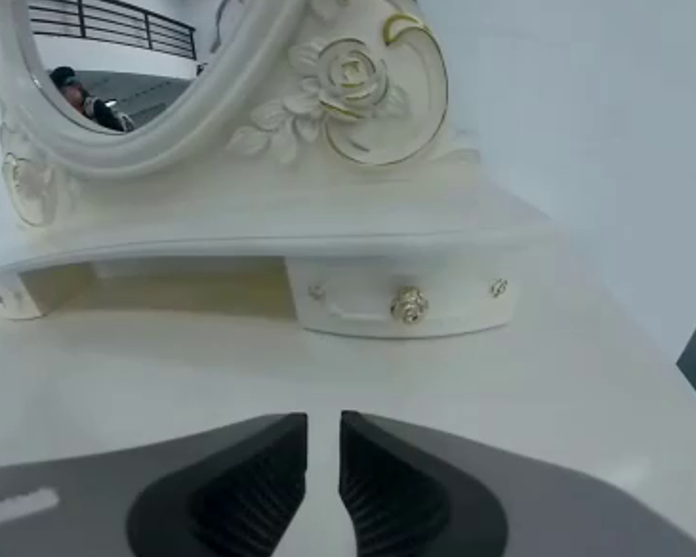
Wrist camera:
please estimate depth for pixel [216, 290]
Measure in meters. A rough figure will do.
=> about 0.32 m
Who's closer to the camera, pixel [157, 235] or pixel [246, 144]?
=> pixel [157, 235]
What's the z-distance of the metal knob at pixel [405, 304] from the camera, in meters? A rough figure will do.
=> about 0.21 m
Is it pixel [439, 325] or pixel [361, 168] that's closer to the camera?
=> pixel [439, 325]
how far is pixel [361, 168] from the metal knob at pixel [405, 304] in real life
Measure in meters. A rough figure will do.
=> about 0.15 m
Is the gap between the camera and pixel [378, 332] smaller than 0.4 m?
=> yes
Distance of pixel [73, 433] from the lens, in meters? A rough figure will do.
=> about 0.16 m
